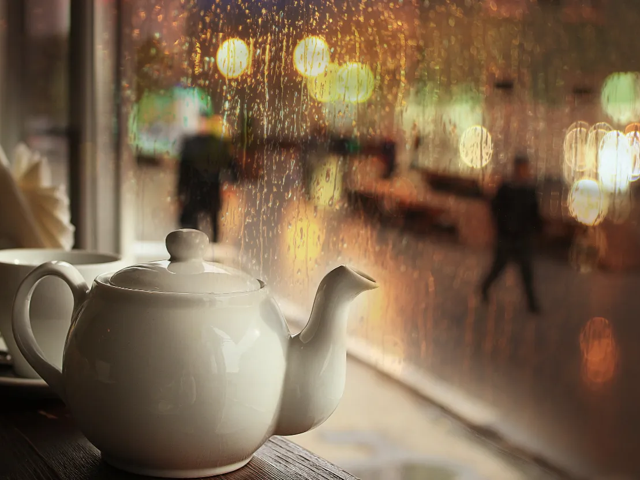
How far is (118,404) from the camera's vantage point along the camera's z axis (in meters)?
0.46

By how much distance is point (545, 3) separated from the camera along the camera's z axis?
1.42ft

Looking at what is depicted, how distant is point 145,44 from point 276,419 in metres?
0.77

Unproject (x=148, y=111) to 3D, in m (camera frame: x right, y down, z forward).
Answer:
(-0.27, -0.20, 1.14)

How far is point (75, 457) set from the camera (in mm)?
532

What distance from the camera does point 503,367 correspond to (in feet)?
1.57

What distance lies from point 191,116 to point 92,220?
0.56m

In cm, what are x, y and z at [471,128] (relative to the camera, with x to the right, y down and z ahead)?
(11, -8, 52)

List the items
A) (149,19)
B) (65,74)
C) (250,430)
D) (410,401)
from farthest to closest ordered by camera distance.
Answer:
(65,74), (149,19), (410,401), (250,430)

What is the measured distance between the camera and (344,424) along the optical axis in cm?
67

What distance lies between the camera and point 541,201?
452mm

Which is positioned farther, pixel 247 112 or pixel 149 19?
pixel 149 19

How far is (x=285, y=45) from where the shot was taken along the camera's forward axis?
73 centimetres

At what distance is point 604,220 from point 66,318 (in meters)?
0.44

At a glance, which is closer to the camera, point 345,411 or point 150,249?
point 345,411

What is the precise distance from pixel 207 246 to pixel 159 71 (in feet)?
2.02

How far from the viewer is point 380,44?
61cm

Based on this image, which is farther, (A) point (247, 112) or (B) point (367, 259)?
(A) point (247, 112)

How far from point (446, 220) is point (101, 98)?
1.03 m

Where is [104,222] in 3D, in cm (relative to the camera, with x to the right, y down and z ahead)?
(-43, -3, 144)

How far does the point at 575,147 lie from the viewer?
0.43m

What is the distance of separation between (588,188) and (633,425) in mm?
132

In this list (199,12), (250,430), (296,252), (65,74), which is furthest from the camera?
(65,74)
